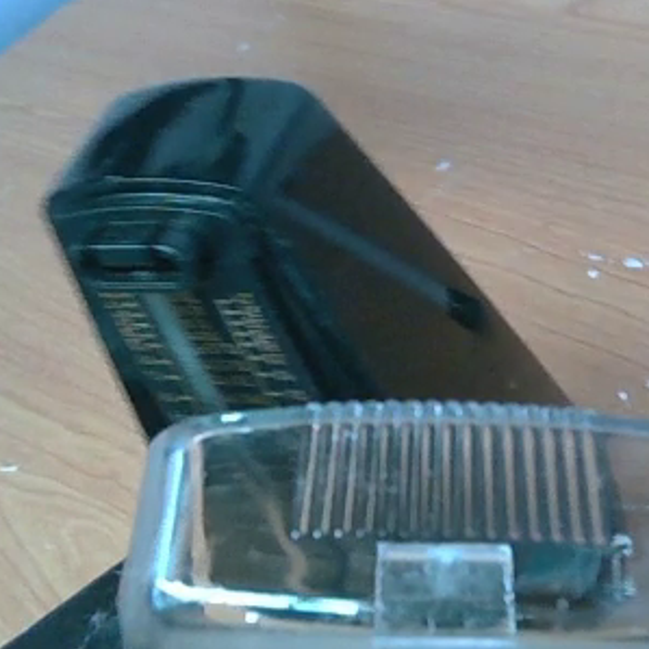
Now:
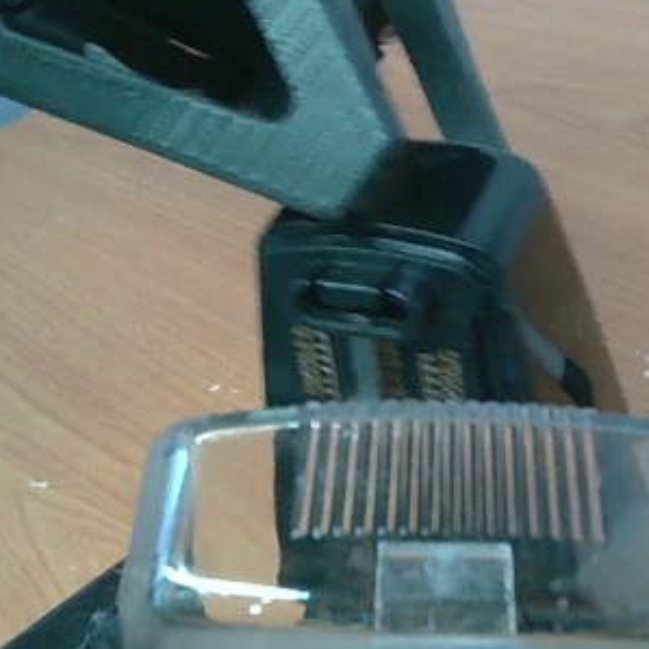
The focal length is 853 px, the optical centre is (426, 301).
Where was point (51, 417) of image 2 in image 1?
[12, 400]
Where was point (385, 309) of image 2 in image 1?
moved
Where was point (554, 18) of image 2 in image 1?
out of view
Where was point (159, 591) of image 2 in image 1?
on the gripper
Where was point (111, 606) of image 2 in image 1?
on the gripper
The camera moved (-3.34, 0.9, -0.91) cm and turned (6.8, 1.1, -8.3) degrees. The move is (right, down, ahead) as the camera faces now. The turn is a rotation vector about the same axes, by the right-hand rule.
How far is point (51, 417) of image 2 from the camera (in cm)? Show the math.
Match in image 1: (12, 400)
Lens distortion: small
Corrected for the turn = (12, 400) rotated by (-6.8, -1.1, 8.3) degrees = (-33, 441)
Disparity in x = -33 - 51 = -84 px
Pixels from centre = -33 - 426 = -459 px
Depth = (focal length · move right - pixels from centre · move ahead) / disparity = (853 · (-3.34) - (-459) · (-0.91)) / (-84) = (-2849.02 - 417.69) / (-84) = -3266.71 / (-84) = 38.9 cm
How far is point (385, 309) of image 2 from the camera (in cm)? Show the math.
Match in image 1: it moved, so can't triangulate
Depth by eye ≈ 11.7 cm
